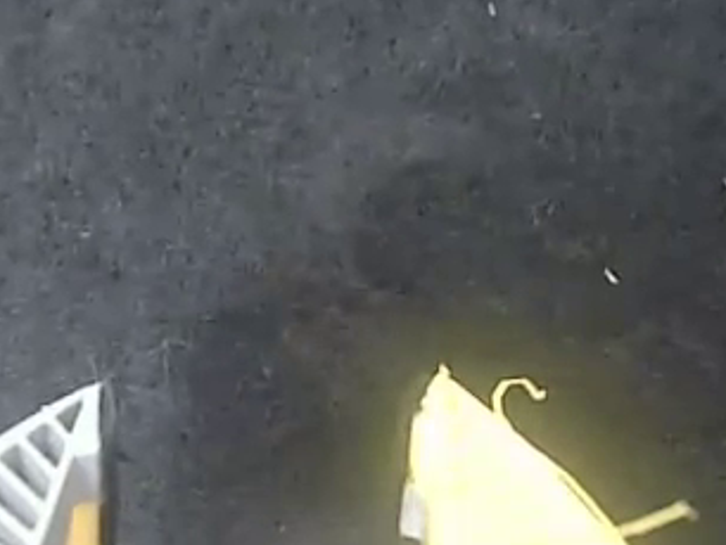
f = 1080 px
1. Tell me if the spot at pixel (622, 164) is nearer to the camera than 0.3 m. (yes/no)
yes
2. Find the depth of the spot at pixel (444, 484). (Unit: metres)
about 0.110 m
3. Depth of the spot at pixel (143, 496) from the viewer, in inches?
about 5.4 in
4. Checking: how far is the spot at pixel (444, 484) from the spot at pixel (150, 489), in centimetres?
about 4.6 cm
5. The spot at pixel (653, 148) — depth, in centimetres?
about 13.8 cm
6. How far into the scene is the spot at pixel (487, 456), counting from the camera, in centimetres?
about 11.4 cm
